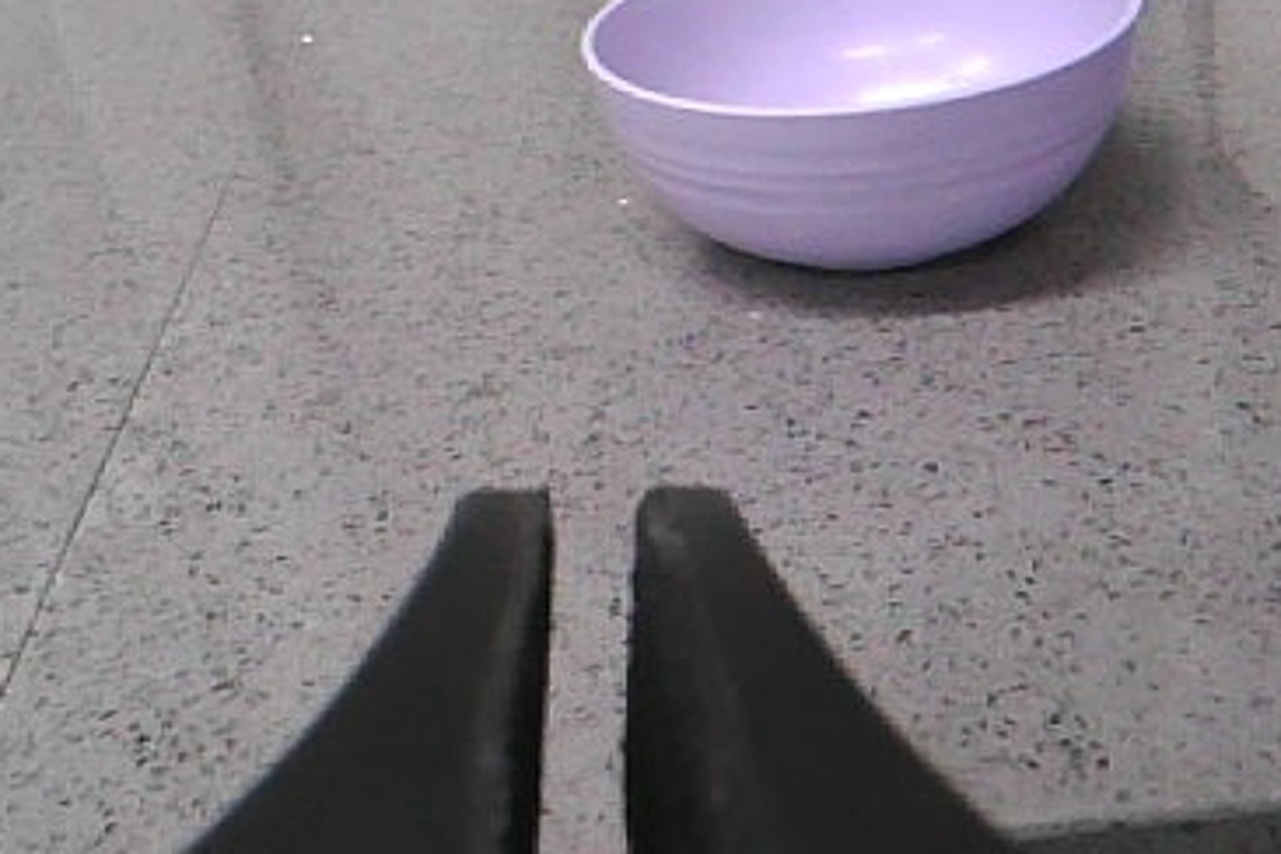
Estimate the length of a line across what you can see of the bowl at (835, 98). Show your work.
True size ≈ 11.7 cm
Edges: (600, 98), (1121, 98)
Size in the image = 1121 − 600 = 521 px
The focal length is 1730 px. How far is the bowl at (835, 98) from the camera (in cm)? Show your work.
Depth = focal length × true size / size in the image = 1730 × 11.7 / 521 = 38.9 cm
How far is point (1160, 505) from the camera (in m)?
0.320
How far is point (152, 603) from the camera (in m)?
0.335
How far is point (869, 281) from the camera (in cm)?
41.5
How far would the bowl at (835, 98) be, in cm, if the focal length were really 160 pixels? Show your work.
Depth = focal length × true size / size in the image = 160 × 11.7 / 521 = 3.6 cm
